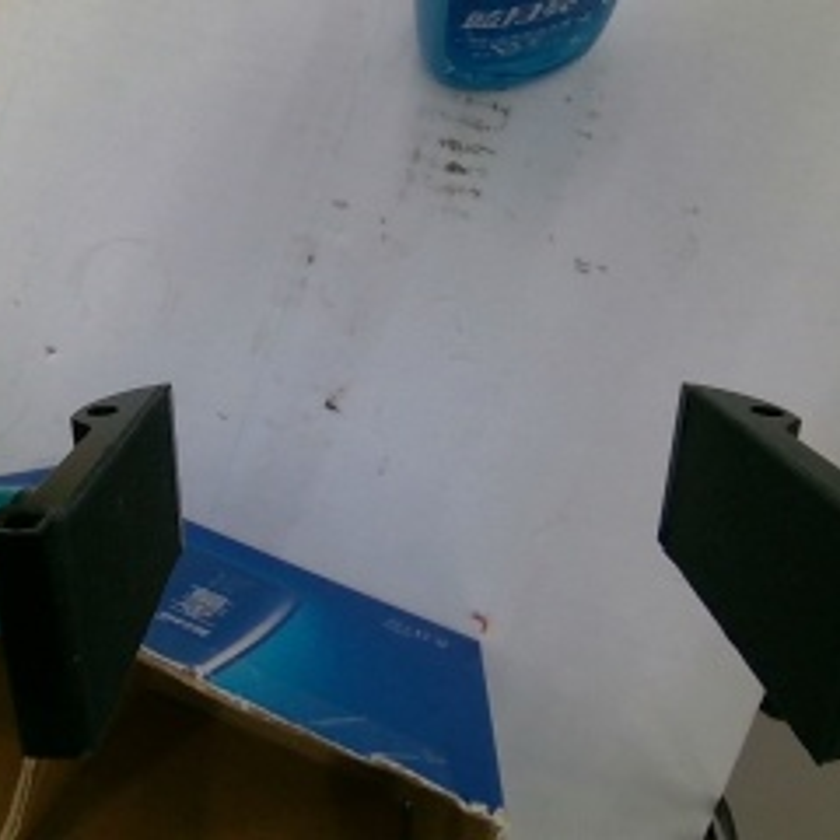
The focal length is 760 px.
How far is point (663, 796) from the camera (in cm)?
38.8
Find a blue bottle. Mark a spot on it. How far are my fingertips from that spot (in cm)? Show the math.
Where the fingertips would meet: at (422, 470), depth ≈ 11.4 cm
Blue bottle: at (495, 43), depth ≈ 33.7 cm
Forward = object depth − fingertip depth = 33.7 − 11.4 = 22.3 cm
Right of the fingertips ≈ 5.2 cm
Down from the fingertips ≈ -17.5 cm
Total distance = √(forward² + right² + down²) = √(22.3² + 5.2² + (-17.5)²) = 28.8 cm
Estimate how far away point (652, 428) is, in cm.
38.0
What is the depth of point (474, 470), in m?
0.389
